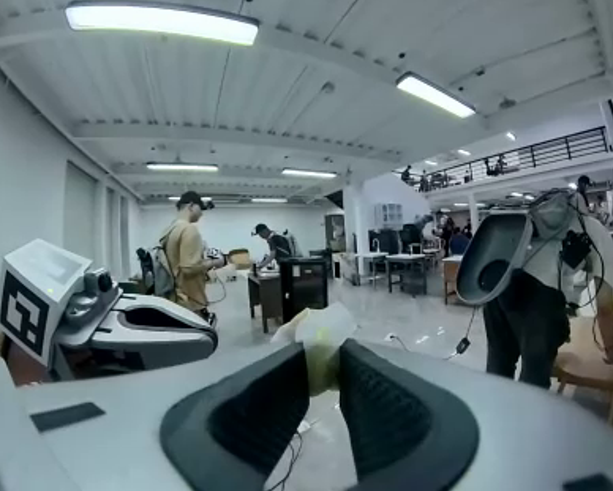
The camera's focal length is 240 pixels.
What is the depth value of pixel (240, 228) in meters? Roughly is fine. Format: JSON
Answer: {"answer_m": 5.0}
Would you say pixel (198, 49) or pixel (261, 92) is farther from the camera? Format: JSON
Answer: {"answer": "pixel (261, 92)"}
Which has more distance from the camera: pixel (357, 259) or pixel (473, 337)? Format: JSON
Answer: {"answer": "pixel (357, 259)"}
Estimate how far from the lens pixel (402, 188) is. Give it in meters. Roughly is fine. Format: JSON
Answer: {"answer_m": 5.0}
